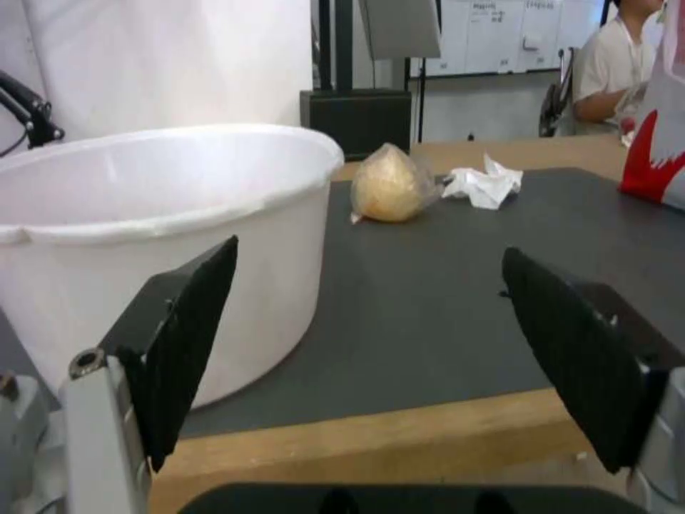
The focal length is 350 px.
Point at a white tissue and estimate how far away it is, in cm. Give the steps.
Location: (489, 188)
Opposite edges: (450, 172), (519, 191)
Apparent span = sqrt((519 - 450)^2 + (191 - 172)^2) = 72 px
Real span: about 9.3 cm
Depth = focal length * real span / apparent span = 350 * 9.3 / 72 = 45.2 cm
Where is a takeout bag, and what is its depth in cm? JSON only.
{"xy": [655, 165], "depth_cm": 42.9}
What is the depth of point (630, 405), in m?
0.08
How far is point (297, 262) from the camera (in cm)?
19.9
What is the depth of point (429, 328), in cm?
25.0
